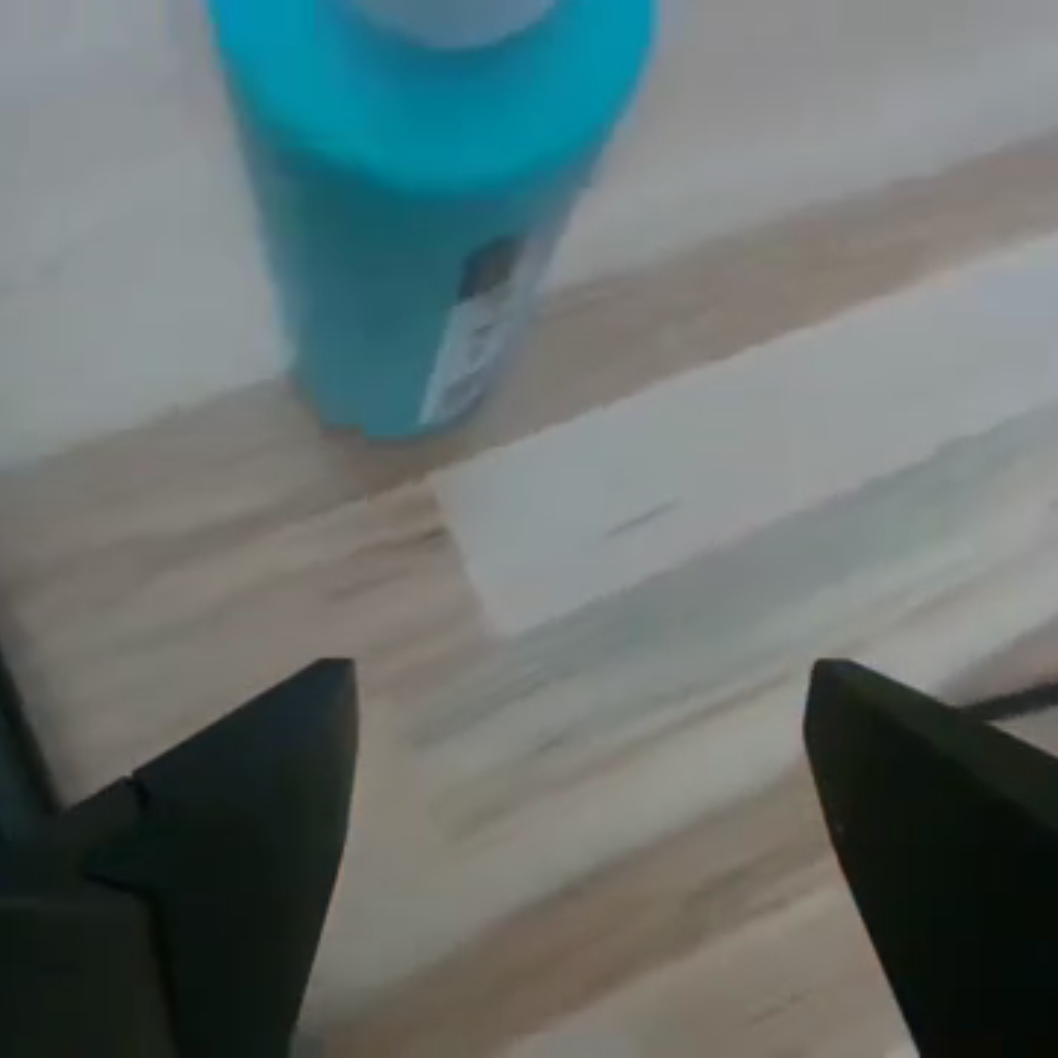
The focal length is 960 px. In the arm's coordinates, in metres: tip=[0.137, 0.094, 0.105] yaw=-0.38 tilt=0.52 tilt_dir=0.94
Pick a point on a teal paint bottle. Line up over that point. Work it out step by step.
Teal paint bottle: at (421, 177)
Going straight down, the gripper lands at: (490, 695)
Error right in the image ≈ -0.022 m
Error up in the image ≈ 0.054 m
Image right, in the arm's axes = (cos(yaw), sin(yaw)) = (cos(-0.38), sin(-0.38)) = (0.929, -0.371)
Image up, in the arm's axes = (-sin(yaw), cos(yaw)) = (0.371, 0.929)
Move = error right × image right + error up × image up = -0.022 × (0.929, -0.371) + 0.054 × (0.371, 0.929) = (0.000, 0.058) m
New position = tip + move = (0.137, 0.094) + (0.000, 0.058) = (0.137, 0.152) m
Distance to move = √(0.000² + 0.058²) = 0.058 m
Lined up before the move (within 0.02 m)? 0.058 ≥ 0.02, so no
